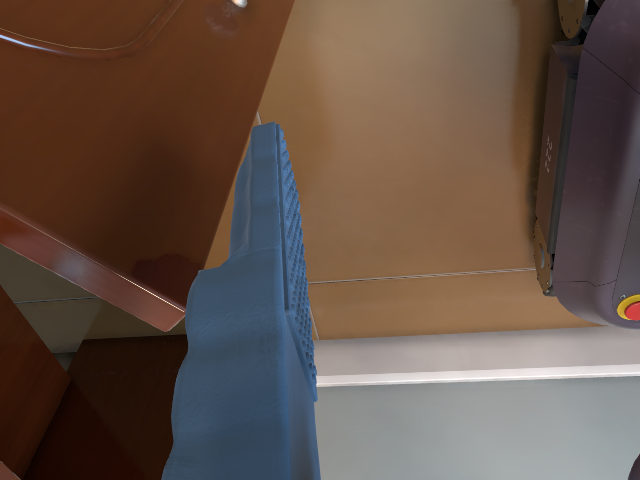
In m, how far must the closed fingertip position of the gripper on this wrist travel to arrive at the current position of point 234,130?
0.07

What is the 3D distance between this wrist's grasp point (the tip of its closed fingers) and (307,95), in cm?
59.9

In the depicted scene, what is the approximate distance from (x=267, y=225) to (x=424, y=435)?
0.88 metres

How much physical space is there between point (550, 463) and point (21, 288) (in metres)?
0.99

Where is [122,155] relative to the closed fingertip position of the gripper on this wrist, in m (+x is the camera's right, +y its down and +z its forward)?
(-0.061, -0.003, 0.001)

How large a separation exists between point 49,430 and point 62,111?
992 millimetres

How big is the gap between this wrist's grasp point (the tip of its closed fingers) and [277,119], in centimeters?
62.1

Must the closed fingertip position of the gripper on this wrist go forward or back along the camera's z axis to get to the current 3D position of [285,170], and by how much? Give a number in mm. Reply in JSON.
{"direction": "back", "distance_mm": 32}

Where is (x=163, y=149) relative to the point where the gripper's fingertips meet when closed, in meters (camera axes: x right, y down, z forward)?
(-0.051, -0.008, 0.018)

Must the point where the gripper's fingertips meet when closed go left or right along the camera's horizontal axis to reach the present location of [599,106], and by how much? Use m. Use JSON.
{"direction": "right", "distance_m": 0.297}

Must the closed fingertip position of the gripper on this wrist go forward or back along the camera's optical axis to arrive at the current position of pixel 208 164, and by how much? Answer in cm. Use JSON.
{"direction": "forward", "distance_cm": 3.2}

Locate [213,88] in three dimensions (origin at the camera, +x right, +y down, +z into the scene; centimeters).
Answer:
(-5.1, -7.3, 27.0)

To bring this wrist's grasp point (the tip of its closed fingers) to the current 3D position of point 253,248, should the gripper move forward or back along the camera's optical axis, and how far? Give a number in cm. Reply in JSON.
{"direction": "back", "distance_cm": 6.3}

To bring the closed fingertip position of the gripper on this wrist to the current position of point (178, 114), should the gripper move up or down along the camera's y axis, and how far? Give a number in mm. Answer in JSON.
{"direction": "up", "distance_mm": 26}

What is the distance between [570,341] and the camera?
101.6 centimetres

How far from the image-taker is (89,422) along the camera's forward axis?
3.325 ft

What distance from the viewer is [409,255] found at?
3.128ft

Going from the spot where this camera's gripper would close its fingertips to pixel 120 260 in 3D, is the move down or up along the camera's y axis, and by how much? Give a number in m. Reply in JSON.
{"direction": "down", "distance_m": 0.034}

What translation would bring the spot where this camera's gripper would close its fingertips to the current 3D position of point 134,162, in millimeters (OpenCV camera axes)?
(-58, -1, 3)

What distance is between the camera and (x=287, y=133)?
817mm
